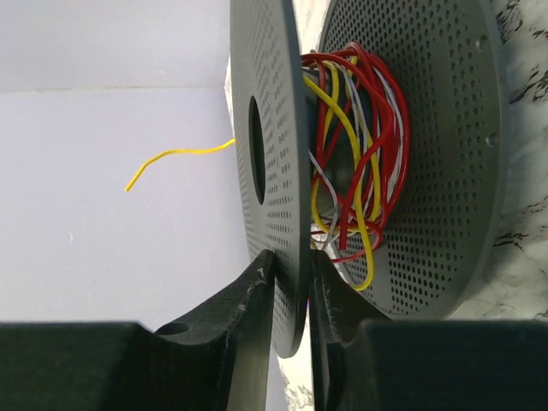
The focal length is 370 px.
Which object lies further away from the lens, point (x=193, y=181) or point (x=347, y=85)? Answer: point (x=193, y=181)
What is the distance between the camera and point (x=20, y=134)? (in cm) Leave out the unit. Answer: 60.2
the depth at point (x=53, y=251)? (in cm) Leave out the unit. Answer: 56.1
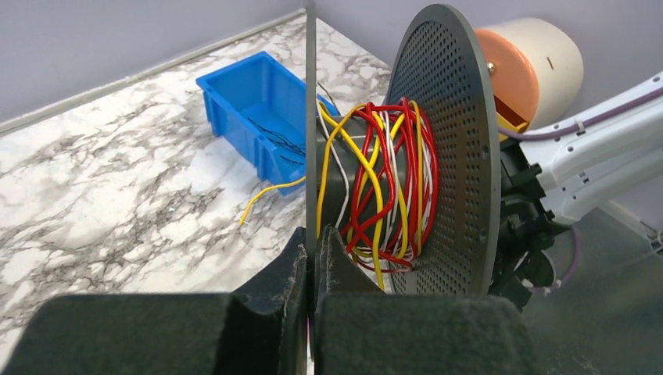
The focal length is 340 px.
Which object lies further away from the lens, point (x=33, y=240) or point (x=95, y=173)? Answer: point (x=95, y=173)
What is the distance between the camera and point (x=181, y=121)? (in cm) Leave out the unit. Answer: 66.2
the depth at point (x=502, y=280)? (in cm) Leave out the unit. Answer: 58.1
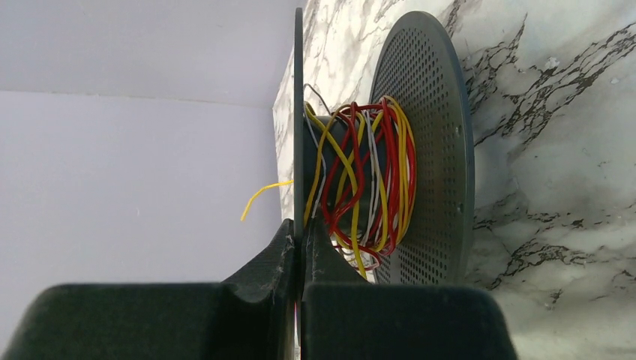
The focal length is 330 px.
What is the distance between the camera and point (x=427, y=200)? (in cm) Leave out the unit. Answer: 15.6
the depth at point (x=175, y=244)? (in cm) Leave out the unit. Answer: 58.6
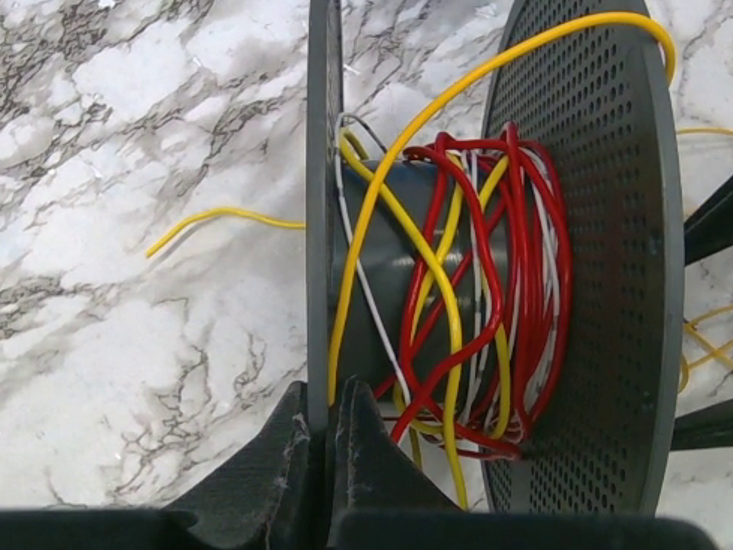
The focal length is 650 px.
What is the distance between the camera and point (x=399, y=233)? (in cm) Leave out the unit. Answer: 17.1
the depth at point (x=209, y=277)? (in cm) Leave out the unit. Answer: 31.1
